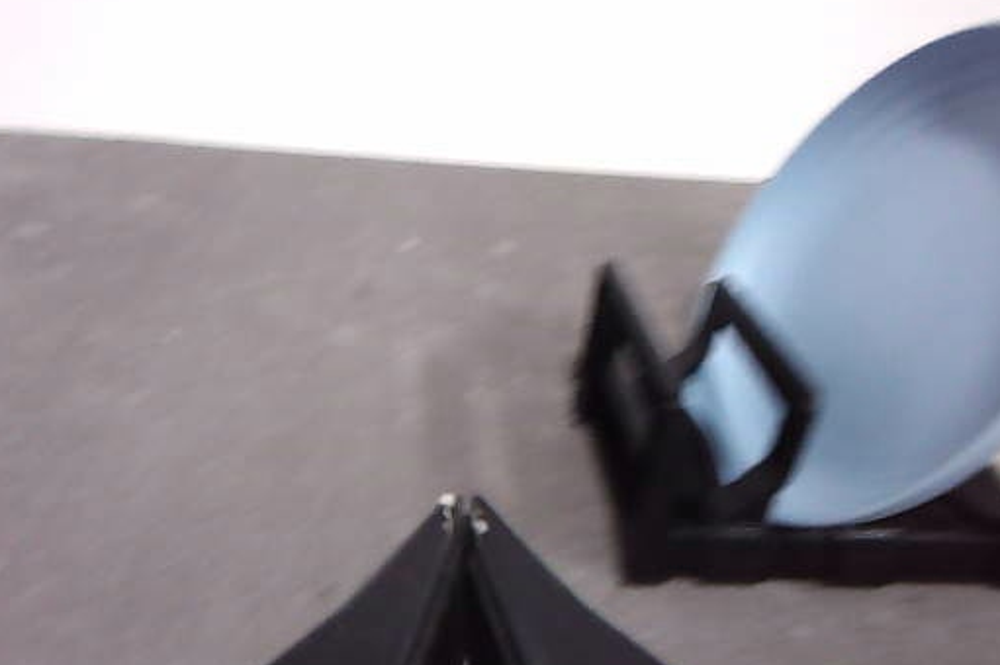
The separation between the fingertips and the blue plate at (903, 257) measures 11.7 inches.
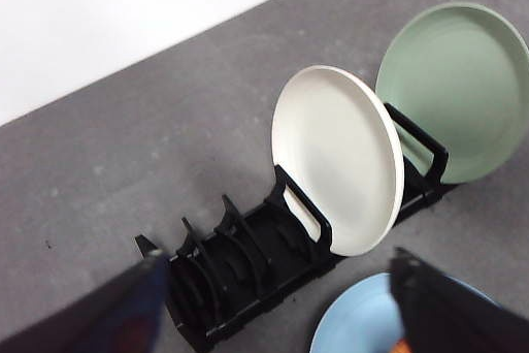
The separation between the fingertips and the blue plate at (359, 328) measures 14.7 inches.
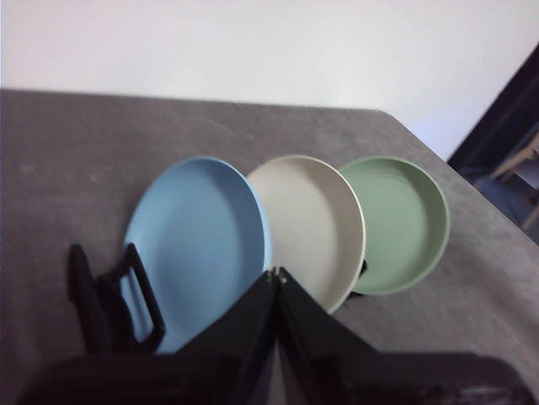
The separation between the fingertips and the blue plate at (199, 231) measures 11.1 inches.
